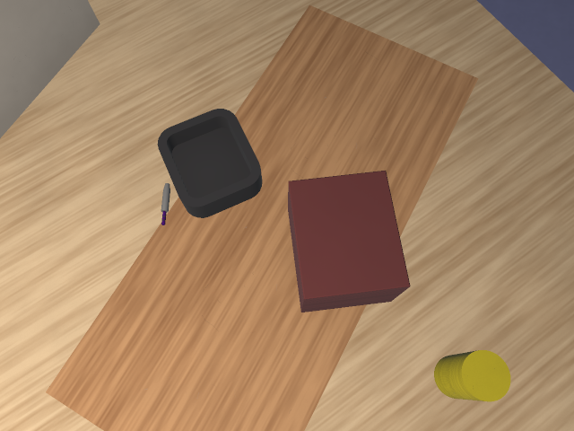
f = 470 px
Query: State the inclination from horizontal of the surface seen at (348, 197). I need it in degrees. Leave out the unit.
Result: 0
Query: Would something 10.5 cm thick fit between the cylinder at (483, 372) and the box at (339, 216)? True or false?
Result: false
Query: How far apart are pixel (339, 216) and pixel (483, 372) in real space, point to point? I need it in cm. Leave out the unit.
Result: 15.8
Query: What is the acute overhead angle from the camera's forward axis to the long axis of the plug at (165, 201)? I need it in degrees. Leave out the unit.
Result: 0
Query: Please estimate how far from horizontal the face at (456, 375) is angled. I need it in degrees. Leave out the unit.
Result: 90
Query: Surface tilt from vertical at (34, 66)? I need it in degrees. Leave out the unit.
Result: 0
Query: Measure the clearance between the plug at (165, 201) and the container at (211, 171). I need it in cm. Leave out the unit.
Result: 0.5
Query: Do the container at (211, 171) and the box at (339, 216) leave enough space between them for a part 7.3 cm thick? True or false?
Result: false
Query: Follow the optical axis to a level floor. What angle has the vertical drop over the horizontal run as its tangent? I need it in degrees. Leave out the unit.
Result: 70
